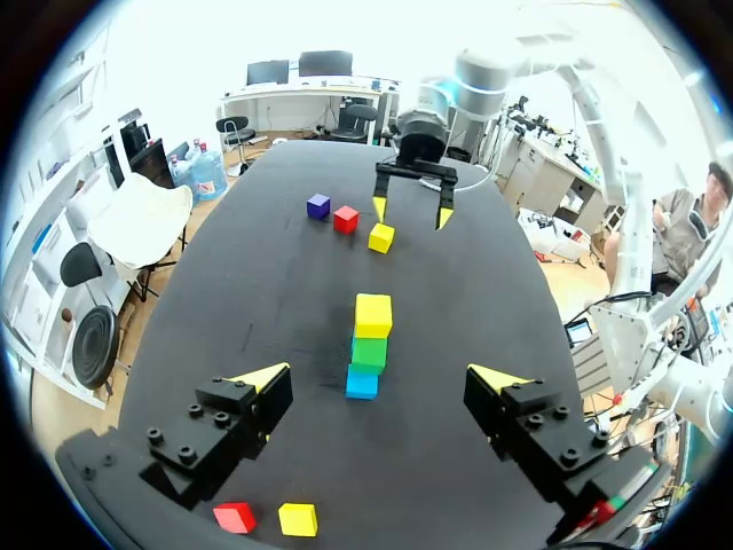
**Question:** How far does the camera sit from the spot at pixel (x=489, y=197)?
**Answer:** 56.4 centimetres

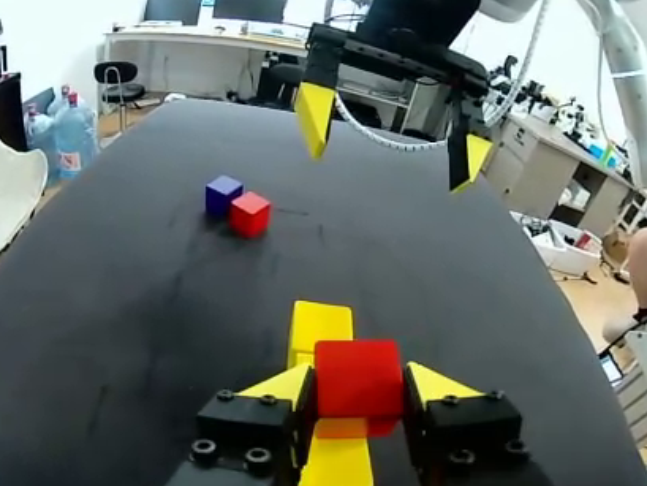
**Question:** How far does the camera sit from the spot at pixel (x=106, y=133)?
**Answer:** 202.2 centimetres

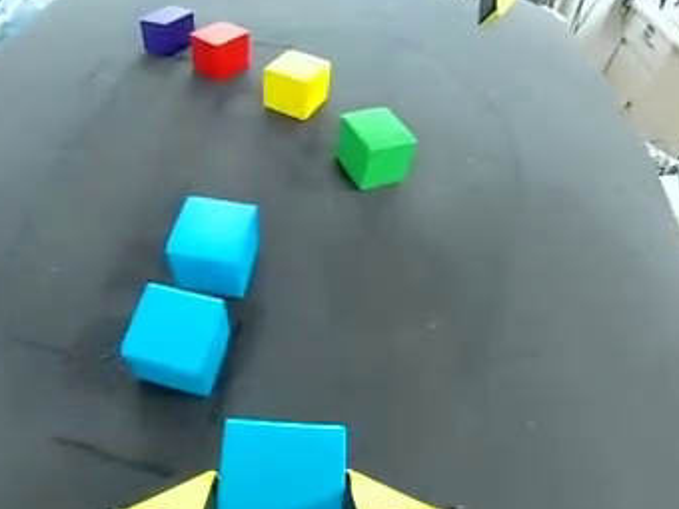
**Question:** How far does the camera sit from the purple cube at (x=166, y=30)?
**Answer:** 26.7 centimetres

